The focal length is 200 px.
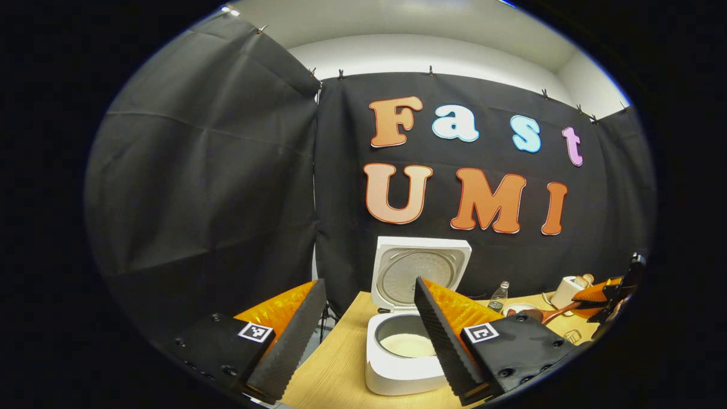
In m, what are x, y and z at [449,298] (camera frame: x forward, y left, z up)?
(0.107, -0.059, -0.074)

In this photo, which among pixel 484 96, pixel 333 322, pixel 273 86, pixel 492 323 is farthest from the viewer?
pixel 333 322

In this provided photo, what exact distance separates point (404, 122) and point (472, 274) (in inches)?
36.86

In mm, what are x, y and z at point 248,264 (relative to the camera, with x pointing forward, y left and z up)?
(581, 424, -247)

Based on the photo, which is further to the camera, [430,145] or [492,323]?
[430,145]

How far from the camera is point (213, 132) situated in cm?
42.2

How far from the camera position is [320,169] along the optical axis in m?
1.029

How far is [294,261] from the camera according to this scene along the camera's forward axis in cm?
85.1

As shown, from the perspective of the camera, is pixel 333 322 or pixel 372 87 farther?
pixel 333 322

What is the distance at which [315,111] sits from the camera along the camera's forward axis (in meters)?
1.026

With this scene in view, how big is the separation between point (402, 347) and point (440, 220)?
632mm

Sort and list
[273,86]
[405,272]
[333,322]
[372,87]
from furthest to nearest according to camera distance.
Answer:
[333,322] > [372,87] > [273,86] > [405,272]

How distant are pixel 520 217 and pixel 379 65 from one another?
4.294 ft

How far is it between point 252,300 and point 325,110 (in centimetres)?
118.1

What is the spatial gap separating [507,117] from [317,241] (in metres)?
1.323

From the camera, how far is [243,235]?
0.575 metres

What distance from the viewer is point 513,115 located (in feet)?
2.271

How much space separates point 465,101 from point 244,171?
1111 mm

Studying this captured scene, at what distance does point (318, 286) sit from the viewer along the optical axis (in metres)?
0.140

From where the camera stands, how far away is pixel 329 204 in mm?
1014

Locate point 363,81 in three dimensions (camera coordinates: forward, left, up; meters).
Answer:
(0.957, 0.008, 0.856)

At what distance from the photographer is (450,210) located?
0.818m
